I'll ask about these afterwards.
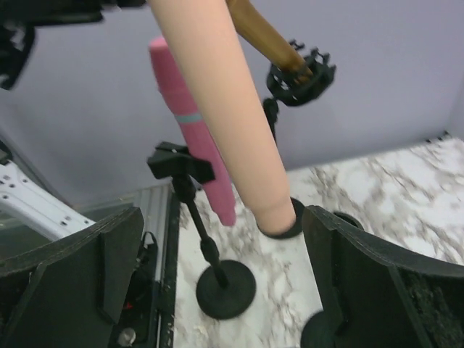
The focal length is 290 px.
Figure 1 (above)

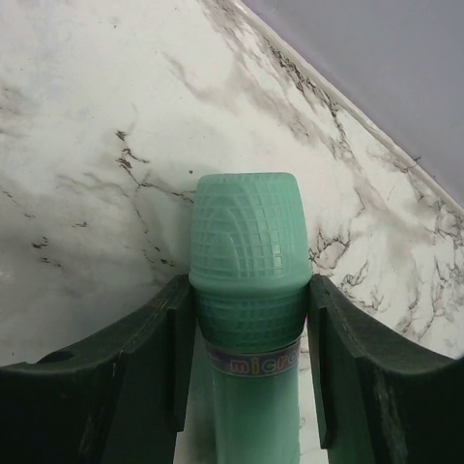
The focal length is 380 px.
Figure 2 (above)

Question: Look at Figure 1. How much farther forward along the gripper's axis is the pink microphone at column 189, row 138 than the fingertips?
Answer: 4.9 in

